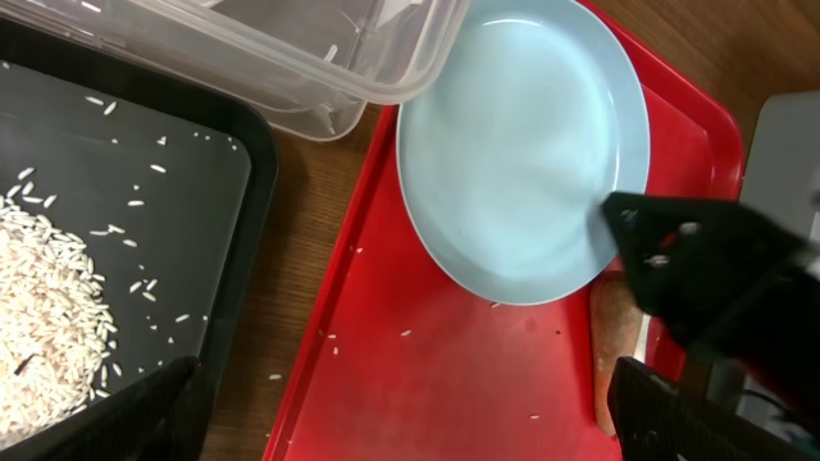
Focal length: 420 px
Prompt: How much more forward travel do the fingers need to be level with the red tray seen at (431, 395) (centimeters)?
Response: About 11.7 centimetres along the axis.

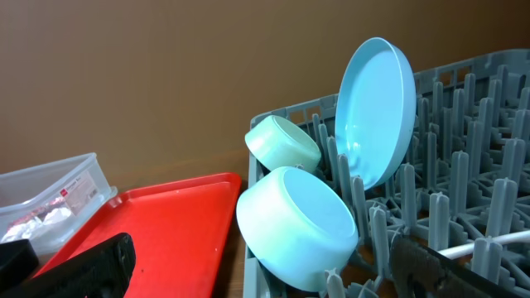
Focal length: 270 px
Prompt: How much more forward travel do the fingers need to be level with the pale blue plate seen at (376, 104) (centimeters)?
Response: About 26.4 centimetres along the axis.

